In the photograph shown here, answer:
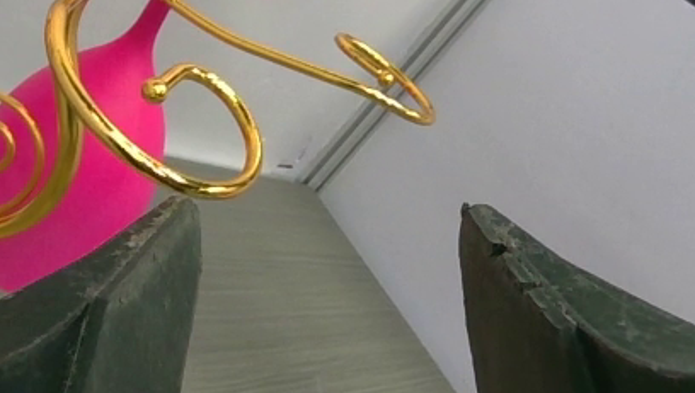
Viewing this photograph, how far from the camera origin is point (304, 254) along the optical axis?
2.907 feet

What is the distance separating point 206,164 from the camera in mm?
881

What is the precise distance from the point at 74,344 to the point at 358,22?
83.0 cm

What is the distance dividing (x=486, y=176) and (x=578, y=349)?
2.807 ft

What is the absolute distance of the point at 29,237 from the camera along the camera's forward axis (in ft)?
0.974

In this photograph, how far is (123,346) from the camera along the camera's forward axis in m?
0.098

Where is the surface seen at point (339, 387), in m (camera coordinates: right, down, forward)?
(-0.008, 0.183, 0.732)

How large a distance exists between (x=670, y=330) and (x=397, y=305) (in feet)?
2.934

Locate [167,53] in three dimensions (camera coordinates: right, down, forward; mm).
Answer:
(-189, -151, 761)

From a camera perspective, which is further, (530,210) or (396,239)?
(396,239)

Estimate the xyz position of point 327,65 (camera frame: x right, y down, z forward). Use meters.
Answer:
(-0.024, -0.164, 0.906)

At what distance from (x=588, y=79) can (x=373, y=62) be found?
66.4 centimetres

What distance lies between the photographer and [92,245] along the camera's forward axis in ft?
1.010

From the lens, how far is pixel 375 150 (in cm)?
102.4

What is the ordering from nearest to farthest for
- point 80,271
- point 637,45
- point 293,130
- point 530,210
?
point 80,271
point 637,45
point 530,210
point 293,130

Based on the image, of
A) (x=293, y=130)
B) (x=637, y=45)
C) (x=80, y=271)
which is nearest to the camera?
(x=80, y=271)

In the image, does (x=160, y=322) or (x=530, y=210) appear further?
(x=530, y=210)

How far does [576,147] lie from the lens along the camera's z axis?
858mm

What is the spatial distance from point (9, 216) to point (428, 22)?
2.453 feet

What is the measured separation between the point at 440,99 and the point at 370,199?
0.553 ft

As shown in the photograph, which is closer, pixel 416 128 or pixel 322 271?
pixel 322 271

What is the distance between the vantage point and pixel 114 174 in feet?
0.968

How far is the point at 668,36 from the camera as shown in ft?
2.632
